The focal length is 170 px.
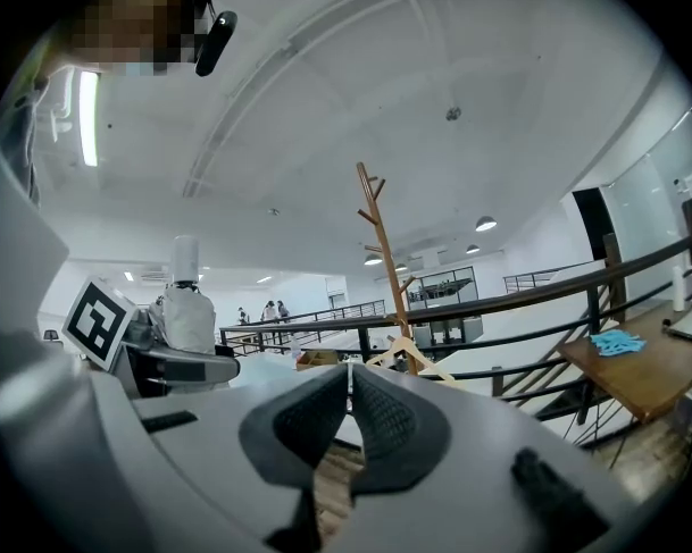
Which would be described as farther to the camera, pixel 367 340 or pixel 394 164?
pixel 394 164

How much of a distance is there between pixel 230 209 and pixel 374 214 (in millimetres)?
4001

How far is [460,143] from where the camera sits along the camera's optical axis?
2516mm

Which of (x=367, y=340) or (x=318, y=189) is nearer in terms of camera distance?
(x=367, y=340)

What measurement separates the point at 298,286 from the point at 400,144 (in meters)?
5.444

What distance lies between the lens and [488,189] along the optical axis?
3.743 metres

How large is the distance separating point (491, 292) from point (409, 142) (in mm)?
6829

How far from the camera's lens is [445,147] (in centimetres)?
264.2

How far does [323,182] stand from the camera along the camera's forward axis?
3412mm

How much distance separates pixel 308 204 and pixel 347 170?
53.13 inches

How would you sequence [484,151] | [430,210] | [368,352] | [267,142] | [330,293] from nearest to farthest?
[368,352], [267,142], [484,151], [430,210], [330,293]

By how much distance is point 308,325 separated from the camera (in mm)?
1462

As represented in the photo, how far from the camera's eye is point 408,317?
39.45 inches

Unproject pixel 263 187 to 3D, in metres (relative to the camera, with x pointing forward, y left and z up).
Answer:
(3.184, 1.733, 1.861)

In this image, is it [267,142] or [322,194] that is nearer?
[267,142]

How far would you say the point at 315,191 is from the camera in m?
3.645

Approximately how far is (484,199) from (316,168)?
497.4 centimetres

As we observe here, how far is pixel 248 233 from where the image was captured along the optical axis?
12.667ft

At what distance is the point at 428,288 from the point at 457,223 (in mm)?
3207

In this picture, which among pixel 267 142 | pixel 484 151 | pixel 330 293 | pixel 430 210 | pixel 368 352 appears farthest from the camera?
pixel 330 293

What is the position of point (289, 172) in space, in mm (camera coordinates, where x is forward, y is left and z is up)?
(2951, 1095, 2021)

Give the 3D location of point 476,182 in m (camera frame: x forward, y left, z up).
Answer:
(3.557, -3.429, 2.516)

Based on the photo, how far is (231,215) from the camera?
3.413m
